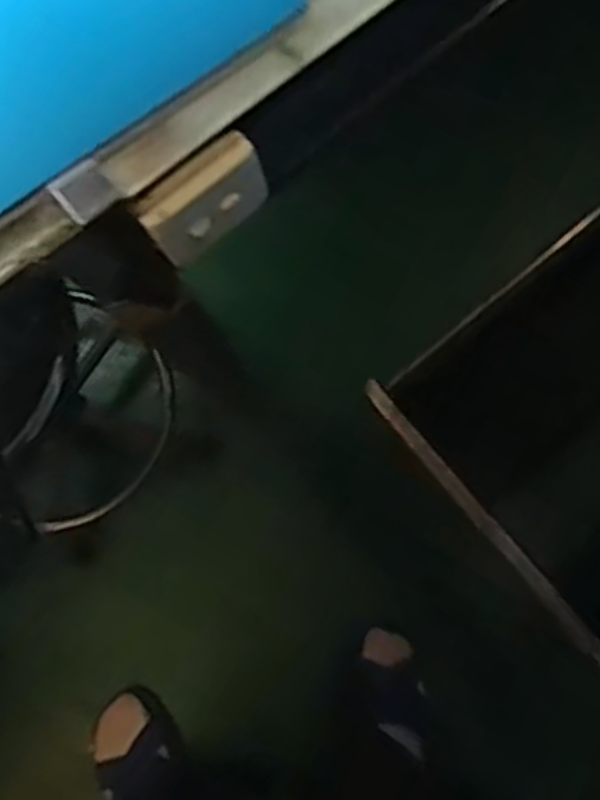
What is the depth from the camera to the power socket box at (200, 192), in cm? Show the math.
Edges: (151, 236), (258, 155)
Real span across the line of sight ≈ 9.1 cm
Span in pixels = √((258 − 151)² + (236 − 155)²) = 134 px
Focal length ≈ 870 px
Distance = focal length × real span / span in pixels = 870 × 9.1 / 134 = 59.1 cm
